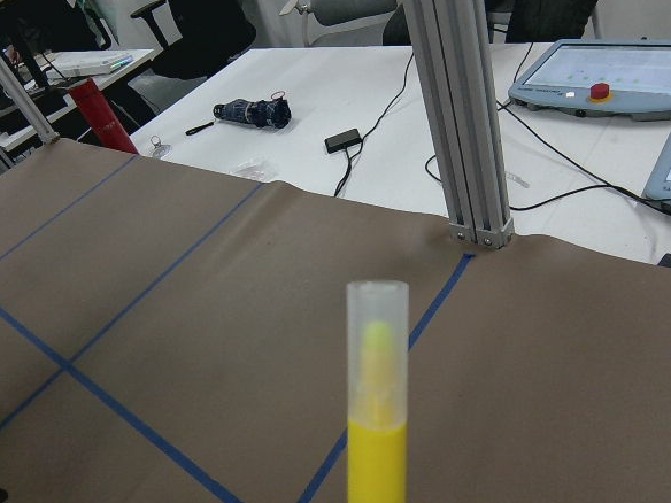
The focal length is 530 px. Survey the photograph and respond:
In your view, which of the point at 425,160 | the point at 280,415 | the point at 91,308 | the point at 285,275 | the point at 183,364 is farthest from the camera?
the point at 425,160

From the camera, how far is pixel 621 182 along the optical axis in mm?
772

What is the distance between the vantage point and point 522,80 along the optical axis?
1015 millimetres

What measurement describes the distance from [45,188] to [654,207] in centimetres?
114.2

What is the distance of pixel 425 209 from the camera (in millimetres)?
869

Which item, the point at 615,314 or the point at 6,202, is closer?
the point at 615,314

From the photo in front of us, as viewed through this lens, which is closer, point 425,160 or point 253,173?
point 425,160

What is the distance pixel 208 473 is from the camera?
506mm

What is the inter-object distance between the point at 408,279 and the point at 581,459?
0.853 feet

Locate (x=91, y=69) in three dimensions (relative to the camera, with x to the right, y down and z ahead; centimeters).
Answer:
(-97.4, -72.7, 210.3)

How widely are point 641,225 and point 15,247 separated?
104.1cm

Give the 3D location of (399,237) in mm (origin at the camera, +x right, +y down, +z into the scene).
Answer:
(81, -18, 671)

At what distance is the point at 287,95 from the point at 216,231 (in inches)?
26.56

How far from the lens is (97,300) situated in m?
0.776

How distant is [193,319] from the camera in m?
0.678

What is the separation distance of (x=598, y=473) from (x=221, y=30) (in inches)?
127.18

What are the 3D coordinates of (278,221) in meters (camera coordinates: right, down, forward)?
(-0.084, -0.045, 0.780)

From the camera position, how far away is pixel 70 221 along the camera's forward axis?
993mm

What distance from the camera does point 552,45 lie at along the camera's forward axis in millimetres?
1148

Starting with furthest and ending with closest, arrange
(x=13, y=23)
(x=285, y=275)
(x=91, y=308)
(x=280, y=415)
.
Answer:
(x=13, y=23) → (x=91, y=308) → (x=285, y=275) → (x=280, y=415)

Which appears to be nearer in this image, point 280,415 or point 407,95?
point 280,415

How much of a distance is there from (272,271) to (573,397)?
0.389 meters

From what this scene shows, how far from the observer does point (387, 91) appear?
4.009 ft
